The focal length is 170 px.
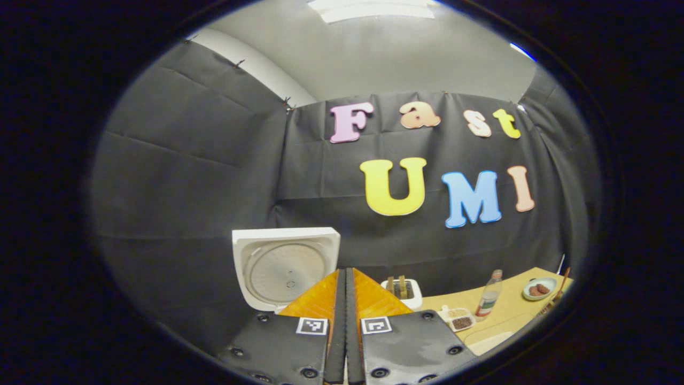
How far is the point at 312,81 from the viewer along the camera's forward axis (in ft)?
7.09

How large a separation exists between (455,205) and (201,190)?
122.2 centimetres

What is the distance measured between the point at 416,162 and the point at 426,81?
213.9 cm

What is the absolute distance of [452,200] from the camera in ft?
2.37

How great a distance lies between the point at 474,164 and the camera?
0.70m

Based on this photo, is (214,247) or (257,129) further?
(257,129)

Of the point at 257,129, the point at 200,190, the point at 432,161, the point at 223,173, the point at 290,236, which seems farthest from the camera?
the point at 257,129

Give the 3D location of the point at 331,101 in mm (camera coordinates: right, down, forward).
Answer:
(-96, -834, 1156)

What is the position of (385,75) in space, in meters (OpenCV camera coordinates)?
(0.622, -1.987, 1.872)

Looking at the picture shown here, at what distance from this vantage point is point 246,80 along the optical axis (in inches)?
29.97

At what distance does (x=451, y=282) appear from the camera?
63.0 cm

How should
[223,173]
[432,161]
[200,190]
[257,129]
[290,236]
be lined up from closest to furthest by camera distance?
[290,236] < [200,190] < [223,173] < [432,161] < [257,129]

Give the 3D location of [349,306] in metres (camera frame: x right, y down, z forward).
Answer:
(0.003, 0.073, 0.079)

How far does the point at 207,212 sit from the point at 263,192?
0.39 meters

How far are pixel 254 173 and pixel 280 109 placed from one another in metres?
0.68

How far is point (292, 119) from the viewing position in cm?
120.2

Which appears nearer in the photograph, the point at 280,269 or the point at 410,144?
the point at 280,269

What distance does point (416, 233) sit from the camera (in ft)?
2.50

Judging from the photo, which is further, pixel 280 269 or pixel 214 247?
pixel 214 247

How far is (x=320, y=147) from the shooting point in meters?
1.04

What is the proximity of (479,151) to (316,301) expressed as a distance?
1.05 metres

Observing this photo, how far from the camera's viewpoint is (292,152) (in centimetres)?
110.3

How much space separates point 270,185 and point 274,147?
31.5 centimetres
